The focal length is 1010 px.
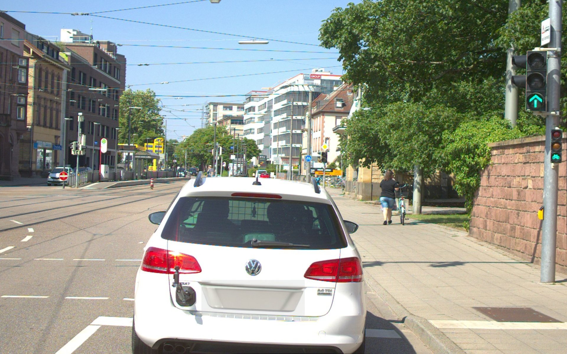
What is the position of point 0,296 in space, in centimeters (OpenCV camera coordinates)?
(-319, 139, 1148)

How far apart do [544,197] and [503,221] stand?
2897mm

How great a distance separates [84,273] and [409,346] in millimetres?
6107

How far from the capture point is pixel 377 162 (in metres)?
52.3

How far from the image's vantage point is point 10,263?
15458 mm

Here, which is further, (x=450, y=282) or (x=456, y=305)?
(x=450, y=282)

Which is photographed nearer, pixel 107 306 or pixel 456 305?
pixel 107 306

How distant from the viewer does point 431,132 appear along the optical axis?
4012 cm

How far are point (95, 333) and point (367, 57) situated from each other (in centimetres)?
1871

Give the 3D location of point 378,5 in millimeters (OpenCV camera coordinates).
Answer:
(2435, -4197, 25433)

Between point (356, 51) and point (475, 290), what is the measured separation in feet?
48.8

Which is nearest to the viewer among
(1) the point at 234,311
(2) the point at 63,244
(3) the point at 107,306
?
(1) the point at 234,311

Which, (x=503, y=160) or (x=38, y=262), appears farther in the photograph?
(x=503, y=160)

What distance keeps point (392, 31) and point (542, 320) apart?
15280 mm

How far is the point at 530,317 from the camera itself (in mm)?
10538

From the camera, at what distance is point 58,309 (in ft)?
34.7

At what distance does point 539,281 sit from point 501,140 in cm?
670

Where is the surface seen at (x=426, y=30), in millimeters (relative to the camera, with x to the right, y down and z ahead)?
(3573, -3516, 25007)

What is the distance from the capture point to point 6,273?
1397cm

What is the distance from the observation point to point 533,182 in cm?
1763

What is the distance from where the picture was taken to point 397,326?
34.1 ft

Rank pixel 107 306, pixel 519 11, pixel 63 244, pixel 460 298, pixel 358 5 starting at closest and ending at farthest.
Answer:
1. pixel 107 306
2. pixel 460 298
3. pixel 63 244
4. pixel 519 11
5. pixel 358 5

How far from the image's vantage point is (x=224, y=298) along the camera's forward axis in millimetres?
6780
